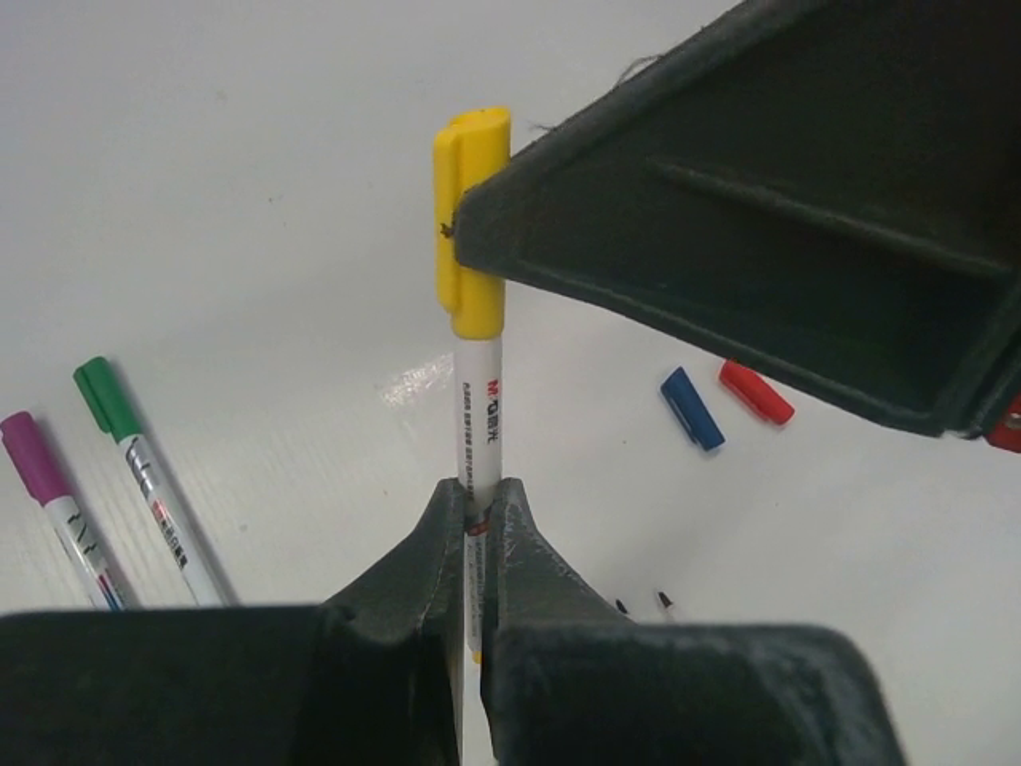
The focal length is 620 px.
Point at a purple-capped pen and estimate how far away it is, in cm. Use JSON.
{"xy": [34, 461], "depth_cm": 25.0}
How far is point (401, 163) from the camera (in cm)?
32.7
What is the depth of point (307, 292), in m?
0.30
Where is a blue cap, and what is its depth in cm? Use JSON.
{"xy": [681, 398], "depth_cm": 29.6}
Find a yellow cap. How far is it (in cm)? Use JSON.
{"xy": [473, 144], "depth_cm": 10.3}
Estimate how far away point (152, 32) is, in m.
0.34
